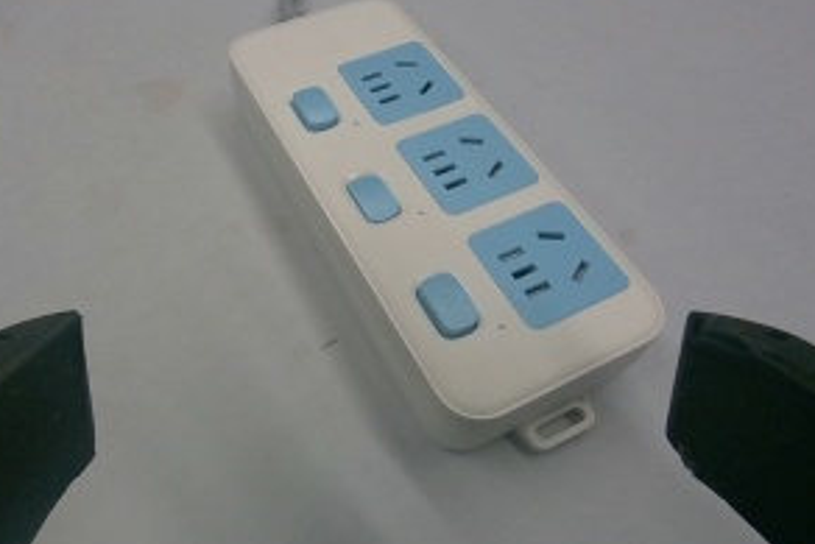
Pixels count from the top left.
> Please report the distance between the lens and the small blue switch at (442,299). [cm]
About 16.1 centimeters from the camera.
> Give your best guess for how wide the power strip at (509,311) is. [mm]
About 75 millimeters, judging by the image.
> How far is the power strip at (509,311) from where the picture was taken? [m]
Looks like 0.161 meters.
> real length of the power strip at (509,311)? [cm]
Around 17.4 centimeters long.
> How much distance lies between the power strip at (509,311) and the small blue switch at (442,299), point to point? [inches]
Straight line: 0.7 inches.
